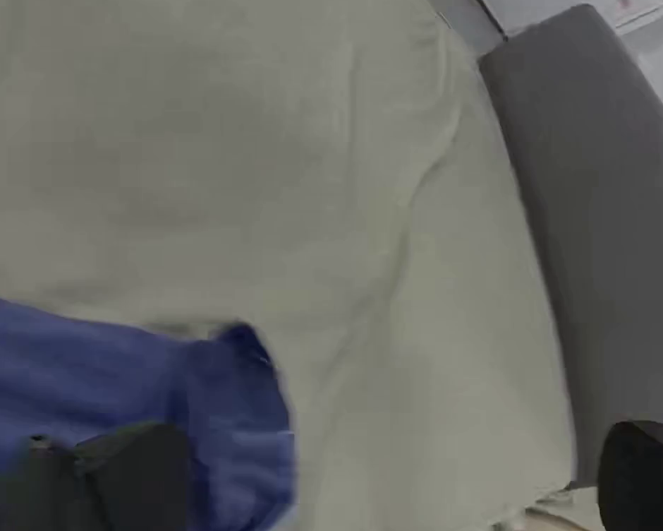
- How far back from the lens is the point at 462,343, in millimetres? Number only.
= 557
- The point at 441,331 from the point at 463,274, distance, in millimetres? Number only.
= 143
- Need depth of the point at 441,331 from the camera. Measure in millimetres. Number only.
= 528
